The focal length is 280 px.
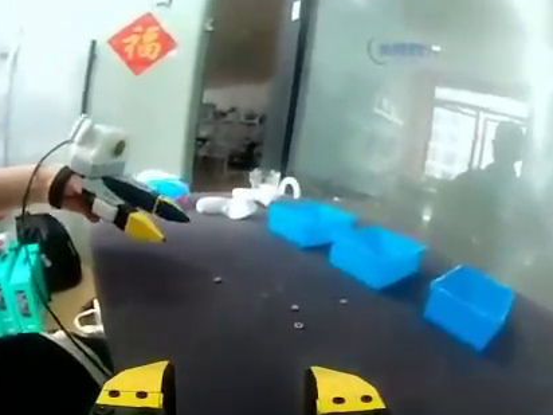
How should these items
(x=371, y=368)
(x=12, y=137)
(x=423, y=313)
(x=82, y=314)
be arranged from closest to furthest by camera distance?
1. (x=371, y=368)
2. (x=423, y=313)
3. (x=82, y=314)
4. (x=12, y=137)

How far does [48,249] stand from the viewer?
1.18 m

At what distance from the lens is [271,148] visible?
3.519 ft

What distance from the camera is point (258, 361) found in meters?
0.23

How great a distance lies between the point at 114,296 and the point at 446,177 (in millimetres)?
719

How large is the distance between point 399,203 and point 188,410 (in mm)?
716

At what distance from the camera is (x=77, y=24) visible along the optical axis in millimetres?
1153

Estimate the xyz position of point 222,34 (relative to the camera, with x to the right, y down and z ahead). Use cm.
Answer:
(-30.5, -109.0, 151.7)

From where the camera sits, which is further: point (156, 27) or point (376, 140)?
point (156, 27)

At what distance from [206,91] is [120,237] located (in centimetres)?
152.3

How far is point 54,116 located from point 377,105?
1711 millimetres

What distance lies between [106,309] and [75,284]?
1.51 meters

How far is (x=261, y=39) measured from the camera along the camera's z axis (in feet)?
4.07

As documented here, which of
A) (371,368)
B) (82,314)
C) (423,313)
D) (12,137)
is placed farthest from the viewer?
(12,137)

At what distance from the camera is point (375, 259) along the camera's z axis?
1.323 ft

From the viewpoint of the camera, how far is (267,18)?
3.897ft

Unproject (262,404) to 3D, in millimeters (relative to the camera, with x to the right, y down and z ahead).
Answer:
(-7, 149, 179)

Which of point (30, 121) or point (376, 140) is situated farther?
point (30, 121)

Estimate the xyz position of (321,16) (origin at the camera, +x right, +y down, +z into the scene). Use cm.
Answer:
(18.5, -71.7, 88.7)

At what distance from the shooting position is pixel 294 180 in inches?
39.29

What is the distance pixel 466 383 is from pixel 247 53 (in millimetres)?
1545

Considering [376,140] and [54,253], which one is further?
[54,253]

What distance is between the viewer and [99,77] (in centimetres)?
135.4
